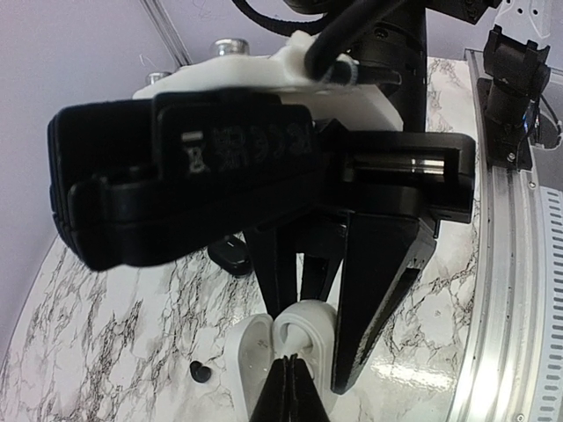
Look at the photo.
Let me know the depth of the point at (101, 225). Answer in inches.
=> That's 1.4 in.
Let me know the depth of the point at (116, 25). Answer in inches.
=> That's 20.8 in.
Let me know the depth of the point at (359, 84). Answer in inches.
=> That's 2.5 in.
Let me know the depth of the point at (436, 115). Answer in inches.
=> That's 15.2 in.
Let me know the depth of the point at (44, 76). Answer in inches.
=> That's 16.4 in.
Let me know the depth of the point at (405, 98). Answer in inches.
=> That's 4.0 in.
